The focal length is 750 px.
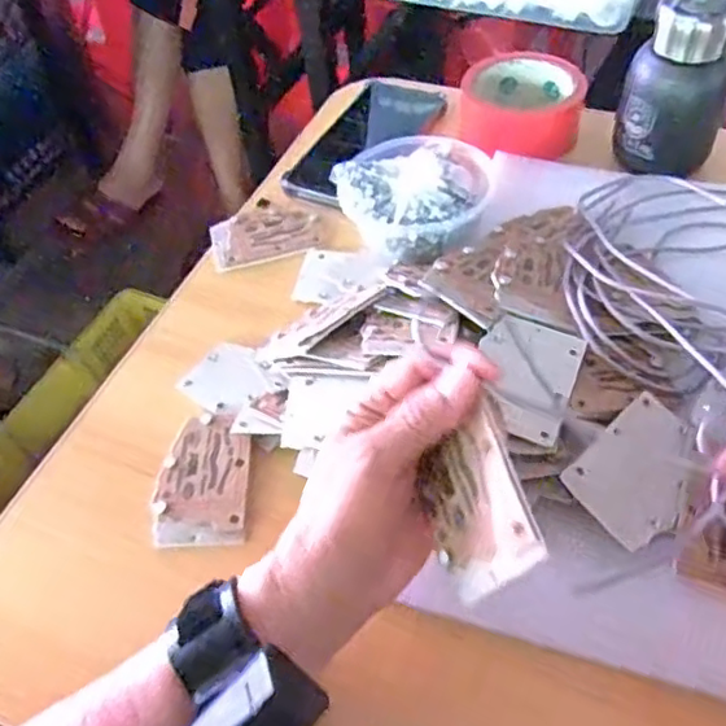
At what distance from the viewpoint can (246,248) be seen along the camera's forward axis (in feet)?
1.824

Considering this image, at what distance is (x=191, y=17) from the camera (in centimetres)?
126.3

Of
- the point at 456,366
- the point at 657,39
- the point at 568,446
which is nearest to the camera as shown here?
the point at 456,366

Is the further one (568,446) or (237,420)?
(237,420)

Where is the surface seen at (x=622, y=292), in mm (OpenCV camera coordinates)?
(160, -44, 462)

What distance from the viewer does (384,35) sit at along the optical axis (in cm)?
101.0

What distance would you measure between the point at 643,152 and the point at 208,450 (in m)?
0.389

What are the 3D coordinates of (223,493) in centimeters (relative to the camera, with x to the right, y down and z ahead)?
(-8.1, 7.5, 43.3)

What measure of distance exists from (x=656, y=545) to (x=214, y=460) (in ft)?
0.812

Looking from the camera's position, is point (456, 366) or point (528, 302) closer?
point (456, 366)

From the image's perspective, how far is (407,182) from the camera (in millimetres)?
511

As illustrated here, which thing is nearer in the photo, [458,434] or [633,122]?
[458,434]

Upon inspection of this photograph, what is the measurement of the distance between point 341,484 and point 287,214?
1.026ft

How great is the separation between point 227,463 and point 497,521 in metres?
0.201

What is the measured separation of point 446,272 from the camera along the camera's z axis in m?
0.467

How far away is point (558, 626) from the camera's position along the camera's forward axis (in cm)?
34.2

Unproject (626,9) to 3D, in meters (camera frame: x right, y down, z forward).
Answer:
(0.231, -0.310, 0.656)

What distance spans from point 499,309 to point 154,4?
3.460ft

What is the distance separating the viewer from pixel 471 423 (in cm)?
31.3

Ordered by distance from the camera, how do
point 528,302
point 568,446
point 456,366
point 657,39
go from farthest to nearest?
point 657,39 → point 528,302 → point 568,446 → point 456,366

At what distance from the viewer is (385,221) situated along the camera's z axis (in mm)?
518

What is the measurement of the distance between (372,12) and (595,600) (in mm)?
863

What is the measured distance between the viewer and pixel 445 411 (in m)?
0.313
